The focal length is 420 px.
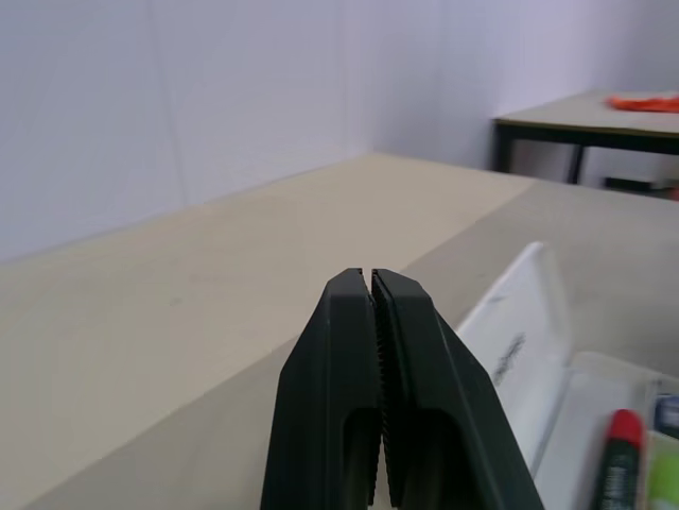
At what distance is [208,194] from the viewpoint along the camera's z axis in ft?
2.141

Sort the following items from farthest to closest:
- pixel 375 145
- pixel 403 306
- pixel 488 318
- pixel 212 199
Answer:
pixel 375 145, pixel 212 199, pixel 488 318, pixel 403 306

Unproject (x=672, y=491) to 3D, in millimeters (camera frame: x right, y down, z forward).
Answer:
(173, 122, 214)

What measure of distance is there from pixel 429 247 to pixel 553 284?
225 millimetres

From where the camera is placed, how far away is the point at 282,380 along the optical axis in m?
0.066

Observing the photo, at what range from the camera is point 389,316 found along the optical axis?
7.3cm

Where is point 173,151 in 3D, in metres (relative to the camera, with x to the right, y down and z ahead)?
(-0.236, -0.150, 0.590)

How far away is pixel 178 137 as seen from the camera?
587 millimetres

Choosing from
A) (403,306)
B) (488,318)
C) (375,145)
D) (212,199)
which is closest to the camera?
(403,306)

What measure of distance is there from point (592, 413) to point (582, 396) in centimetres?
1.5

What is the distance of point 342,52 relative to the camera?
29.58 inches

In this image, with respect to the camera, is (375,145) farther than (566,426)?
Yes

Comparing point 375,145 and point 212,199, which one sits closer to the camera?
point 212,199

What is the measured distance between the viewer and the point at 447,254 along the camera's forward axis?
0.491m

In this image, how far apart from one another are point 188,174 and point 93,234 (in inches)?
6.05

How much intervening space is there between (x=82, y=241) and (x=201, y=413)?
37.2cm

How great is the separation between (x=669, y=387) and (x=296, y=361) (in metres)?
0.319

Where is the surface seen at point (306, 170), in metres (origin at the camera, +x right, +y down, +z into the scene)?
(-0.064, -0.164, 0.793)

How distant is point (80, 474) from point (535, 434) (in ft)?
0.850

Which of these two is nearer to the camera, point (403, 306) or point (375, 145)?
point (403, 306)

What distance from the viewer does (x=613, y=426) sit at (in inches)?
9.64

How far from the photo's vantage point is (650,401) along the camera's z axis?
0.882 ft

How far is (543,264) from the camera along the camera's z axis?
27.7 cm
